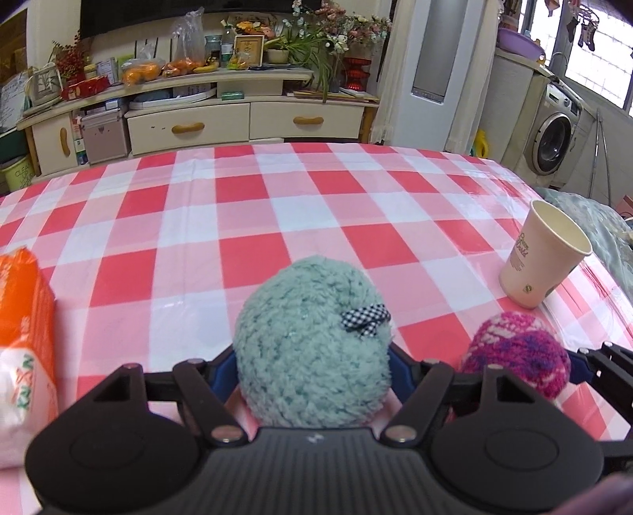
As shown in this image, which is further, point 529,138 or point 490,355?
point 529,138

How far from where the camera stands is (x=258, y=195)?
0.285 metres

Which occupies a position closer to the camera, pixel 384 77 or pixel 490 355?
pixel 490 355

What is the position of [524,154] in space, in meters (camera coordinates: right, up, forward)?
(1.226, 0.724, 1.292)

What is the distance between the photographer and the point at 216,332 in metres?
0.173

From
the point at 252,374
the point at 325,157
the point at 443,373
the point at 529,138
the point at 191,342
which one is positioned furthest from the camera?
the point at 529,138

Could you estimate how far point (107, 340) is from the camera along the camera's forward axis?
15.4 cm

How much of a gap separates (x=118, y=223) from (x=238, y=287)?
15.0cm

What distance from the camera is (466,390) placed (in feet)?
0.277

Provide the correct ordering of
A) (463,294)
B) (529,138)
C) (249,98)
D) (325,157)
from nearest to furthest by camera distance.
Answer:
(463,294) → (325,157) → (249,98) → (529,138)

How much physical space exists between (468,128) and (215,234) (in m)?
1.428

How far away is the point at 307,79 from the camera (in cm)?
106.4

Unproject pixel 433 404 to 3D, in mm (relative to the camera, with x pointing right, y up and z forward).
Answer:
(32, -34, 70)

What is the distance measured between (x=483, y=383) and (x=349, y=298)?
67mm

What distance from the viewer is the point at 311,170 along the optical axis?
0.336 metres

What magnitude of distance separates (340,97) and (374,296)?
1314 mm

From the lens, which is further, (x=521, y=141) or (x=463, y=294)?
(x=521, y=141)

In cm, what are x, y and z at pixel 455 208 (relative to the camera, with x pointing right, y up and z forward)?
(17.1, 8.5, 32.2)

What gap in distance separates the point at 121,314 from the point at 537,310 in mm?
347

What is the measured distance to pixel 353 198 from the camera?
30.2 cm

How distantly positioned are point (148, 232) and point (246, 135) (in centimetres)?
109.7

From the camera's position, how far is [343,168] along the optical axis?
13.85 inches

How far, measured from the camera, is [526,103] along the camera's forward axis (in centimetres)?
112.3
